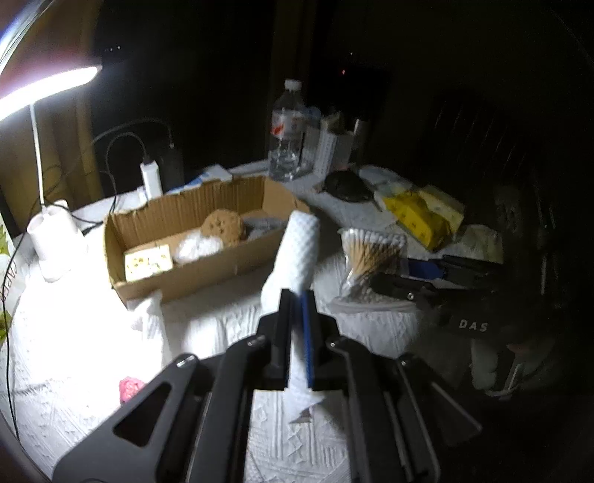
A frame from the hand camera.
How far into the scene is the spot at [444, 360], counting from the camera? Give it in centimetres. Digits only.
23.4
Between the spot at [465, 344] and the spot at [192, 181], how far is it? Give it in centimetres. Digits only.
56.7
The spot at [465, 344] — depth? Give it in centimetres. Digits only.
25.5
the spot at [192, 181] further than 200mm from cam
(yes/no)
yes
